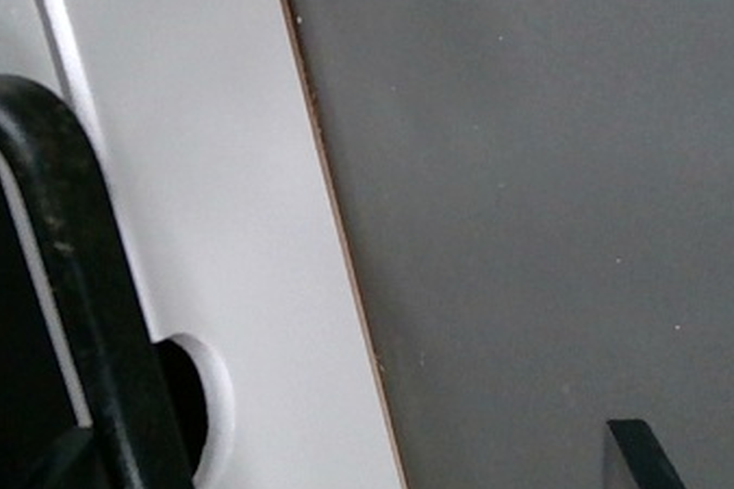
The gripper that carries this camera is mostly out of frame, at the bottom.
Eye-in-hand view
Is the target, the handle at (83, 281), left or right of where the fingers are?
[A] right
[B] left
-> B
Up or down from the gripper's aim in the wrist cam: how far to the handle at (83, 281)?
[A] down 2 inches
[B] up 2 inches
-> B
